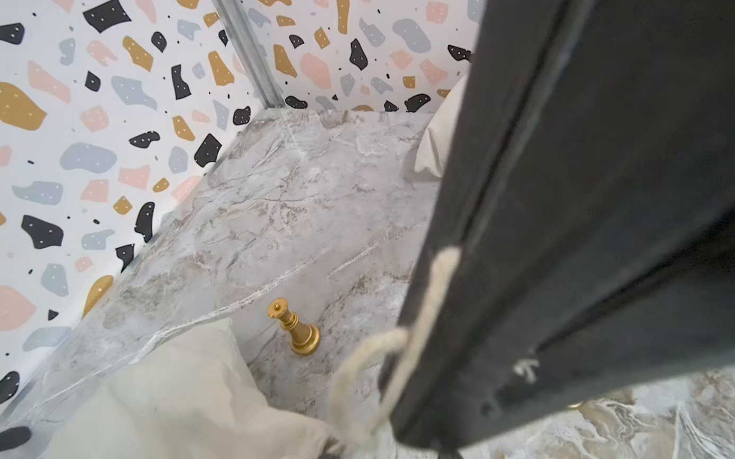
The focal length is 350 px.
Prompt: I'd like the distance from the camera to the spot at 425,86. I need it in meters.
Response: I'd estimate 0.587m.

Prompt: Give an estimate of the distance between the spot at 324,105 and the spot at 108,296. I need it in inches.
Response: Around 17.5in.

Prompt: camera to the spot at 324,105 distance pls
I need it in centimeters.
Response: Its depth is about 69.1cm.

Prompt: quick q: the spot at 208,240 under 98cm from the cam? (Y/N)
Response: Y

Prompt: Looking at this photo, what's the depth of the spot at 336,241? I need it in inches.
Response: Roughly 16.7in.

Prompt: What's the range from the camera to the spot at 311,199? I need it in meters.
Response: The camera is 0.483m from the spot at 311,199.

